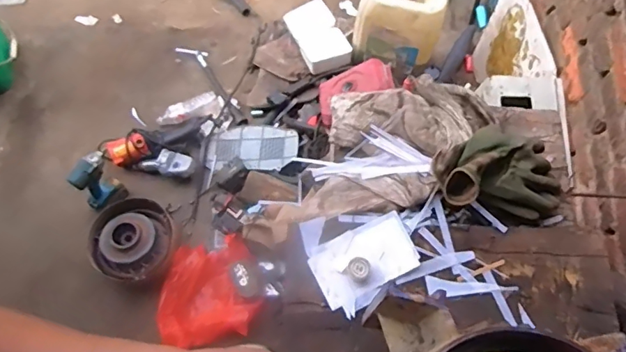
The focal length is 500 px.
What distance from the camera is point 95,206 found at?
5.254 feet

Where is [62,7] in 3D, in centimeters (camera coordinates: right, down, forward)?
(-108.5, -73.2, 214.8)

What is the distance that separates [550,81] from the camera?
1.336m

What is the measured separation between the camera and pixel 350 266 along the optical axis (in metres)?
0.709

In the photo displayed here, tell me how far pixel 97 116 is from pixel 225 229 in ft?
2.201

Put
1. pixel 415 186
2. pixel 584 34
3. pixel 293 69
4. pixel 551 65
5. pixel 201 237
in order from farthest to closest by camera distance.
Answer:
pixel 293 69 > pixel 201 237 > pixel 551 65 > pixel 584 34 > pixel 415 186

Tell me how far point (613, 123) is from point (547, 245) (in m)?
0.557

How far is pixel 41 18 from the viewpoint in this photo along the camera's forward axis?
6.883ft

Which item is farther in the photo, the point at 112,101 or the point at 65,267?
the point at 112,101

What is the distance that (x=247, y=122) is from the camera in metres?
1.768

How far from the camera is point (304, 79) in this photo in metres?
1.768

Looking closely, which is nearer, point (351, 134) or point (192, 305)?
point (351, 134)

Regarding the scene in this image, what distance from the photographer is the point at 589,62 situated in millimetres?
1251

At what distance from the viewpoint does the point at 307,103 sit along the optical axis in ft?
5.749

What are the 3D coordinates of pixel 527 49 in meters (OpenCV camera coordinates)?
(0.660, -0.392, 1.527)

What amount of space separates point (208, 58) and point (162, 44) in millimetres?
226

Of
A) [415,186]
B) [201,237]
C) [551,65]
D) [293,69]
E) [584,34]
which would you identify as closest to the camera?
[415,186]

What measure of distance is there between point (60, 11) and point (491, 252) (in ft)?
6.898

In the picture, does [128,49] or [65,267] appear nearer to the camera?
[65,267]

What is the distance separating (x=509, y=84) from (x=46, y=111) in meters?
1.598

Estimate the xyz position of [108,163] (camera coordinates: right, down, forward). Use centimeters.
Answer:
(-68.9, -4.3, 167.1)

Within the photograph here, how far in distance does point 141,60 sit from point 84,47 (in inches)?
10.89

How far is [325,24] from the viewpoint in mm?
1820
